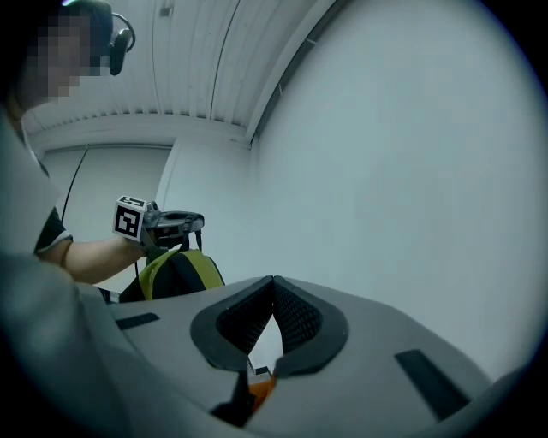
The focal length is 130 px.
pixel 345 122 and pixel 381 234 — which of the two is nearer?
pixel 381 234

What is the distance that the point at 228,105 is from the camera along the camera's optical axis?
3.711ft

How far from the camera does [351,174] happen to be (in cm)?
38.2

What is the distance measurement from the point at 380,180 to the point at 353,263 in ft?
0.827

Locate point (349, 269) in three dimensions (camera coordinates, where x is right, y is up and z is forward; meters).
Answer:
(0.231, -0.158, 0.355)

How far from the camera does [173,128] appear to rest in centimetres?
107.7

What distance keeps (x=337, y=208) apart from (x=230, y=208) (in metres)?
1.052

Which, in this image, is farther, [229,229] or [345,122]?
[229,229]

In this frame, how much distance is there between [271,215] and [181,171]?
1.052 metres

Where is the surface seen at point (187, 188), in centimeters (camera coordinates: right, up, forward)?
(-84.9, 28.9, 110.6)

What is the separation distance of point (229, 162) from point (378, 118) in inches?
55.23

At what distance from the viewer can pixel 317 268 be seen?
47.5 cm

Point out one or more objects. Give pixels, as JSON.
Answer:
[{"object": "backpack", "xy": [175, 269]}]

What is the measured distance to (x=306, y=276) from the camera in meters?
0.518

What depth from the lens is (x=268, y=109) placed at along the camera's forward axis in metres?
1.205

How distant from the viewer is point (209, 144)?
129.5 centimetres

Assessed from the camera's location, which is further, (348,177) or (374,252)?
(348,177)

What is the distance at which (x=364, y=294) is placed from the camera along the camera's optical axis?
29.4 cm
